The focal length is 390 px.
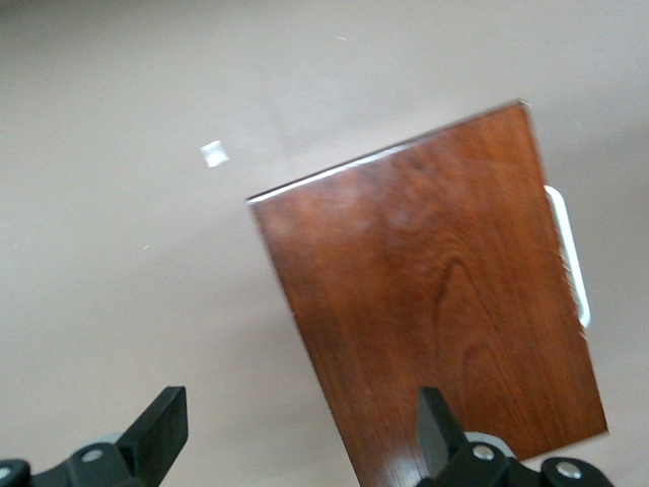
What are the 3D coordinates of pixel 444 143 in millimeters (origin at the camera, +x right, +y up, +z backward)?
(102, 91, -342)

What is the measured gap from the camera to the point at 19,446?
1.978ft

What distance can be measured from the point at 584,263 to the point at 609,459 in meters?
0.333

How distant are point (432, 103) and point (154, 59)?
1.243 ft

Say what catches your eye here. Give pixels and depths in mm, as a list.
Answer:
- box (447, 295): 364 mm

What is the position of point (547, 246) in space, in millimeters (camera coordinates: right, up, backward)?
(202, 2, -359)

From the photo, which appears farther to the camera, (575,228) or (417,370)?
(575,228)

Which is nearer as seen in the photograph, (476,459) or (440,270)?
(476,459)

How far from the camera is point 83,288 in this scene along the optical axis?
56.7 cm

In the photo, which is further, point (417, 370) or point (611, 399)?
point (611, 399)

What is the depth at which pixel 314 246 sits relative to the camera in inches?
13.95

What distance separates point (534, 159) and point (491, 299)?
0.432ft

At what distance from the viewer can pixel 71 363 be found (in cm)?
58.5

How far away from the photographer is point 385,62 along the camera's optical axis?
528 millimetres

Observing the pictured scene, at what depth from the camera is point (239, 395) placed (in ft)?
1.968

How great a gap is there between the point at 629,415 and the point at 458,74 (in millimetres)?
593

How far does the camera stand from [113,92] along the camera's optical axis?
525 millimetres

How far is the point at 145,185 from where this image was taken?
546 mm
